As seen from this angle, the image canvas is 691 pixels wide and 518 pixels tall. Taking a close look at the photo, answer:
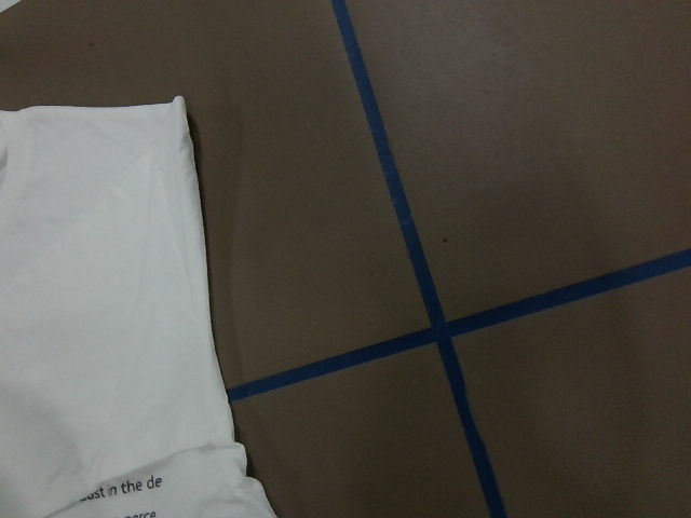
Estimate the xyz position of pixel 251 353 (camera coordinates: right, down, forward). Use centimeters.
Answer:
(-7.0, 7.0, 36.4)

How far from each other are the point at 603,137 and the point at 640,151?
24 mm

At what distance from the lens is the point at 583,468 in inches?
11.77

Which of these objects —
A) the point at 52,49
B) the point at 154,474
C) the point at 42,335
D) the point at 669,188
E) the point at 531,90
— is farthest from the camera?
the point at 52,49

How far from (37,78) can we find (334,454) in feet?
1.366

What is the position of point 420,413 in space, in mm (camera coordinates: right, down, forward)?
(48, 103, 327)

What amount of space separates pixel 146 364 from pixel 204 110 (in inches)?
8.01

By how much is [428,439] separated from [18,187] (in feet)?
1.326

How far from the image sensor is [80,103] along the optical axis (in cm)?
43.3

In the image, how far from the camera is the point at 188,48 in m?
0.410

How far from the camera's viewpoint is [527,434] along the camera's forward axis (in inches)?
12.18

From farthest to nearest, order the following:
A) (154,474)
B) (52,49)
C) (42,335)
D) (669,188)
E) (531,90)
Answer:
(52,49) → (42,335) → (154,474) → (531,90) → (669,188)

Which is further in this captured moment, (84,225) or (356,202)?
(84,225)

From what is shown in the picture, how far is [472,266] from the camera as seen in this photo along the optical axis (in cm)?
32.9

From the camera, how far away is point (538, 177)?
1.064 ft

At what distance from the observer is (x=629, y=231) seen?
1.005 ft

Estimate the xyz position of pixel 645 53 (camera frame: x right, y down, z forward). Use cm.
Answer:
(18.9, -12.9, 31.5)

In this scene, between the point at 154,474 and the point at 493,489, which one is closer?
the point at 493,489

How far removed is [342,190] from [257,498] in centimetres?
22.2

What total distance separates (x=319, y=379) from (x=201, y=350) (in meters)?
0.092

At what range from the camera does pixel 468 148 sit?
1.111 ft

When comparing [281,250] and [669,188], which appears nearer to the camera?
[669,188]

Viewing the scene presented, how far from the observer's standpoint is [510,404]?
0.314m
